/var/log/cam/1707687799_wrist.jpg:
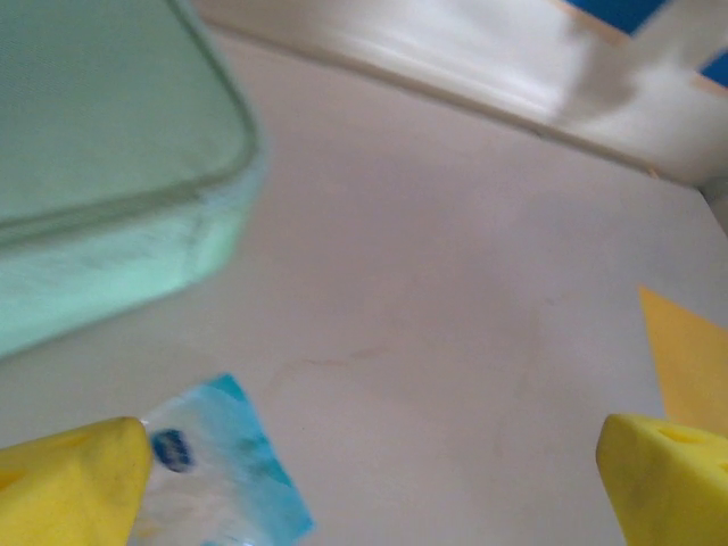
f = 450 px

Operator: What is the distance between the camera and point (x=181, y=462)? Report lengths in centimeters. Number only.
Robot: 21.0
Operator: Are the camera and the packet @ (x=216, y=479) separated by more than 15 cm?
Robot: yes
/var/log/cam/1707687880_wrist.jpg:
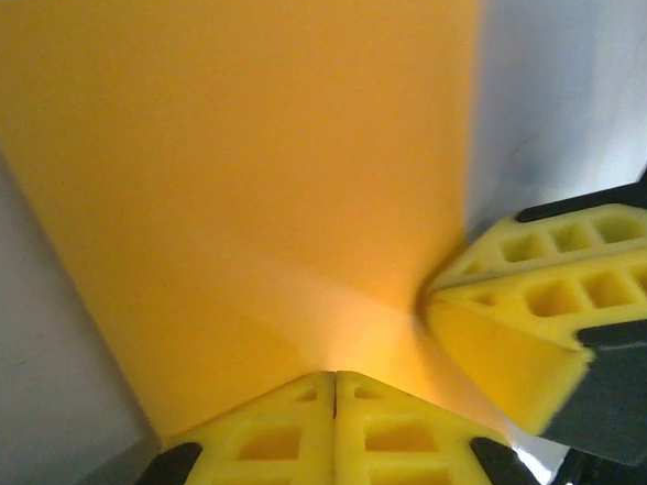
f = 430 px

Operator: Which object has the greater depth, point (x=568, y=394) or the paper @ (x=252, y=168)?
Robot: point (x=568, y=394)
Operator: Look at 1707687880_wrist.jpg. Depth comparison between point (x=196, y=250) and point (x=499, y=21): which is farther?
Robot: point (x=499, y=21)
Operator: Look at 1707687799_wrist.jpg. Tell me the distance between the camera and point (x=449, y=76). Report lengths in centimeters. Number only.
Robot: 49.7
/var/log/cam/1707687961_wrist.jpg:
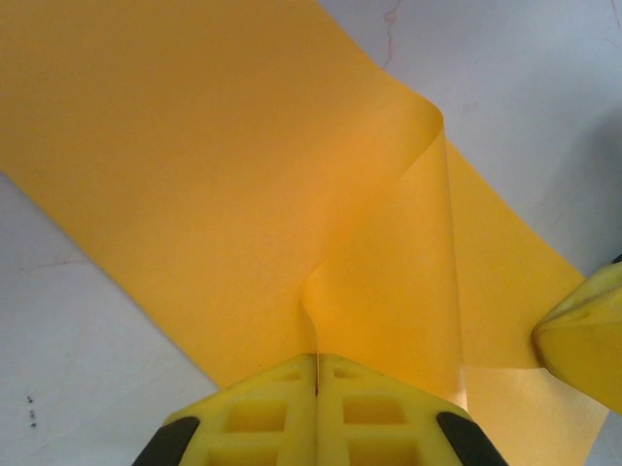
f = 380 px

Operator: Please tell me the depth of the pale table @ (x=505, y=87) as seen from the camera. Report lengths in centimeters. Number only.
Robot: 13.2
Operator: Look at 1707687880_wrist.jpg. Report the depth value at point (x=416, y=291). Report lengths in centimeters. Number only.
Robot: 12.0
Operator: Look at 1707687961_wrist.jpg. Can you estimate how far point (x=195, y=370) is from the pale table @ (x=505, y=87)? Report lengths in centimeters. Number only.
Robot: 13.4
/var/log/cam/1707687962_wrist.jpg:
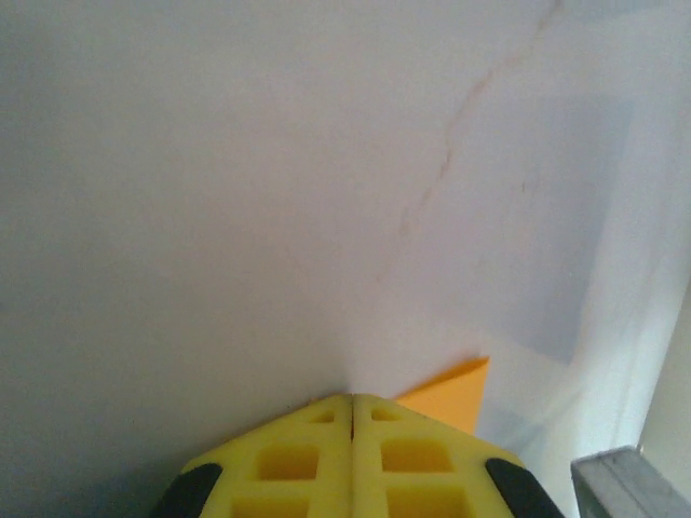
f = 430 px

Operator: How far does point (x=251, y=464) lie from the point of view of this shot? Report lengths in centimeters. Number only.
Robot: 6.4
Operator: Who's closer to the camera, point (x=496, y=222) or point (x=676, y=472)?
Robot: point (x=496, y=222)
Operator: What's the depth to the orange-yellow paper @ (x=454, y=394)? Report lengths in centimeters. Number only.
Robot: 12.5
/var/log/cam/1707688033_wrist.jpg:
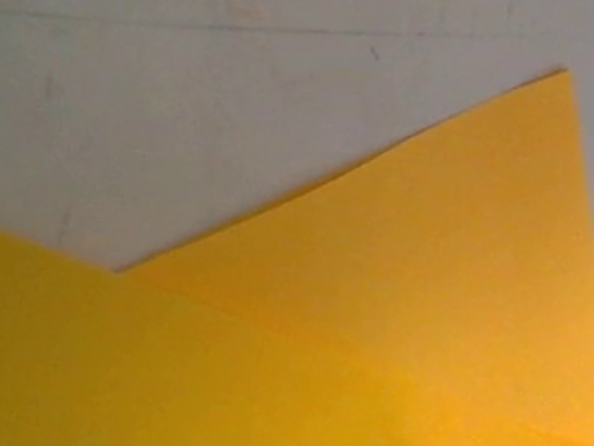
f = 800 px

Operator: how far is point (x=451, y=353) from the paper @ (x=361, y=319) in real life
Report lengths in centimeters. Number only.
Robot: 1.7
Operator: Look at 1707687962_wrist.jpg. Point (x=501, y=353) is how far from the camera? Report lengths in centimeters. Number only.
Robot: 14.8
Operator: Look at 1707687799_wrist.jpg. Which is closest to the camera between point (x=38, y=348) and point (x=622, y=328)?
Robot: point (x=38, y=348)
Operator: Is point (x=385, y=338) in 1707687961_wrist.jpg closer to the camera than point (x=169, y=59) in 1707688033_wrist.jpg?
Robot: no
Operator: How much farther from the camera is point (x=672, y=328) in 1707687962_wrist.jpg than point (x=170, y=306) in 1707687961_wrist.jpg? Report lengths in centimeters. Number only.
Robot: 41.1
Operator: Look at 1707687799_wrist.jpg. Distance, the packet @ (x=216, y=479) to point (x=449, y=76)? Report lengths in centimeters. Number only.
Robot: 45.7
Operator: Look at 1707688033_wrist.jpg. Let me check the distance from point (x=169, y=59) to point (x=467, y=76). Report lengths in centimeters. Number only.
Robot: 3.5
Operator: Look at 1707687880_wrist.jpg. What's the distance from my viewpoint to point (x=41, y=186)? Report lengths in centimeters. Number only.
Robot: 5.2
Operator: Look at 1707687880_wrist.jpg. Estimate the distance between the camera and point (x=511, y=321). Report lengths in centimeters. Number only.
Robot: 9.9
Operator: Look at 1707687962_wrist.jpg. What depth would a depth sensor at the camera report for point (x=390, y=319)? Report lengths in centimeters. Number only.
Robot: 9.7
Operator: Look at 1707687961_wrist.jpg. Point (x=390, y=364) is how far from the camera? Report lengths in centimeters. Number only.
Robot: 10.4
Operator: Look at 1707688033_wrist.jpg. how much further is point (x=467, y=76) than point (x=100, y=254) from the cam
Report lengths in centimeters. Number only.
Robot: 2.1
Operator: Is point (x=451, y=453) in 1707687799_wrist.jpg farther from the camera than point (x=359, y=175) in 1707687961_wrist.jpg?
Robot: yes
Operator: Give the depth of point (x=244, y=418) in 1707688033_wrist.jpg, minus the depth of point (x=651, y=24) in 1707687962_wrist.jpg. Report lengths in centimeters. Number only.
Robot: -9.7
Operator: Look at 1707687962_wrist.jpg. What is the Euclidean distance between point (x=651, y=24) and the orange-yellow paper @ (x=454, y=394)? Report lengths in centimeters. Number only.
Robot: 17.0
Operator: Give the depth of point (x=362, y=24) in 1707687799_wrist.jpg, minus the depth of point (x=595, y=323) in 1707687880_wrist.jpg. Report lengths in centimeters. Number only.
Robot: 33.5
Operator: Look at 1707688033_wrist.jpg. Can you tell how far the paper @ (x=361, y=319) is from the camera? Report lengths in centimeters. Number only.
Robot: 8.3
